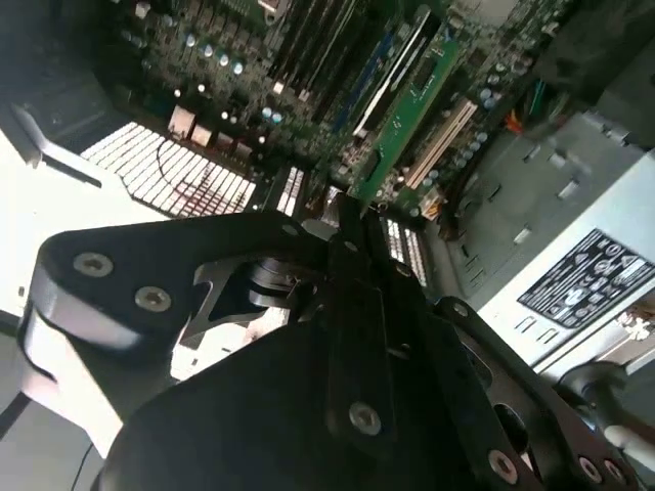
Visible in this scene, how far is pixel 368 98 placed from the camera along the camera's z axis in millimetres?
272

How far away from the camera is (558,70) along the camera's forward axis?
262 mm

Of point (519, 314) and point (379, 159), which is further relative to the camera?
point (519, 314)

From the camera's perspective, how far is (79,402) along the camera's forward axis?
73mm

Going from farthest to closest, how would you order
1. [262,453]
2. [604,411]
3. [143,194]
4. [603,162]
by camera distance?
1. [604,411]
2. [143,194]
3. [603,162]
4. [262,453]

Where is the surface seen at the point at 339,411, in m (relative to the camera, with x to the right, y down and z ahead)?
(0.002, 0.027, 0.065)

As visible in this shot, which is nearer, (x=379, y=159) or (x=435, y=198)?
(x=379, y=159)

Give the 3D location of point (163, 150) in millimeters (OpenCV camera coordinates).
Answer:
(-128, -72, 317)

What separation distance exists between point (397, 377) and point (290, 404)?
0.029m

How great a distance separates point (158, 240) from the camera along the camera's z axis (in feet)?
0.289

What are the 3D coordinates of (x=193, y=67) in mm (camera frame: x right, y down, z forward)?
(-110, -146, 335)

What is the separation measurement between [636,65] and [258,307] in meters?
0.229

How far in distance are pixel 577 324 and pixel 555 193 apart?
0.292 feet

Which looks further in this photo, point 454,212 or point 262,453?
point 454,212

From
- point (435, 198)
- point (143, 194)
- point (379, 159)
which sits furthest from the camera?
point (435, 198)

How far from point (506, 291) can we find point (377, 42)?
0.210 meters

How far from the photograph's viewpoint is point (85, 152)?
0.267m

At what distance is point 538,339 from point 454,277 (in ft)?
0.232

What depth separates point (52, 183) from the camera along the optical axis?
9.83 inches

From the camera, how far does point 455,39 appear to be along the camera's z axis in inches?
12.24

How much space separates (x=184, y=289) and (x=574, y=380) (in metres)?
0.593

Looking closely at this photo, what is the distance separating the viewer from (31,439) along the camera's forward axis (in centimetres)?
145.1

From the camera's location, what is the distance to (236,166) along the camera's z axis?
13.93 inches
